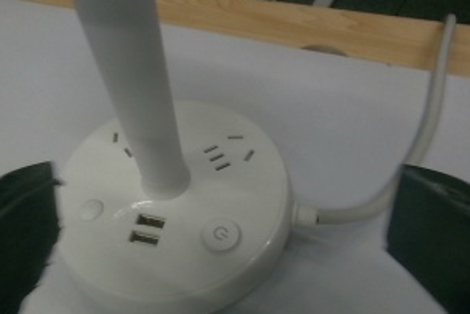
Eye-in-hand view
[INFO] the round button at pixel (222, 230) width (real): 15 millimetres
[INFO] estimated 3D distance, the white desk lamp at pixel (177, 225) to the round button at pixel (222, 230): 20 millimetres
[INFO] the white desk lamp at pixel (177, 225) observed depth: 152 millimetres
